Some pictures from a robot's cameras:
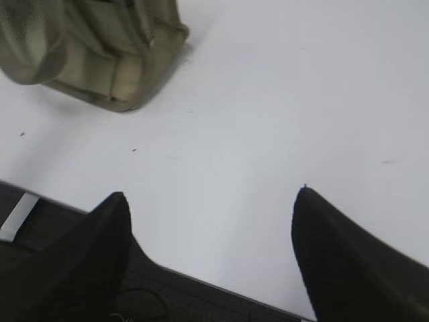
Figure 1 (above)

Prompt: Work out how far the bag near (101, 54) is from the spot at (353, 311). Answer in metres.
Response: roughly 0.387 m

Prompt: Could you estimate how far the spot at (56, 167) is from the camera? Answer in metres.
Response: roughly 0.371 m

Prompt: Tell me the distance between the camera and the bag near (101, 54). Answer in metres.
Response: roughly 0.392 m

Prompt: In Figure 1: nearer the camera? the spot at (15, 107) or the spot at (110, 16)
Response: the spot at (110, 16)

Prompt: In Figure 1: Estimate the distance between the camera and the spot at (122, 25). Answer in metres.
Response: roughly 0.346 m

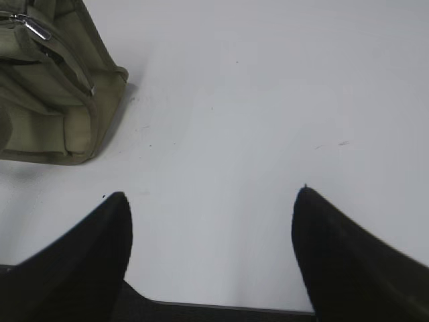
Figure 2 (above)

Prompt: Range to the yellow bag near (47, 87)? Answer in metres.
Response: roughly 0.356 m

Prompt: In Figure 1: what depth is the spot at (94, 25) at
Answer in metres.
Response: roughly 0.359 m

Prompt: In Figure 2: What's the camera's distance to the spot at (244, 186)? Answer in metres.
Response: roughly 0.365 m

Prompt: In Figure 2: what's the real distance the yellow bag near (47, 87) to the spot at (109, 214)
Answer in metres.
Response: roughly 0.308 m

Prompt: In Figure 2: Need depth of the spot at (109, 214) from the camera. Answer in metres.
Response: roughly 0.100 m

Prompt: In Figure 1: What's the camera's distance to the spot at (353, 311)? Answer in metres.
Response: roughly 0.076 m

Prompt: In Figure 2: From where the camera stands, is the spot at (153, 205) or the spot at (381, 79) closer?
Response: the spot at (153, 205)

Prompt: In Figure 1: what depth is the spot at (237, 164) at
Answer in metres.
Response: roughly 0.365 m

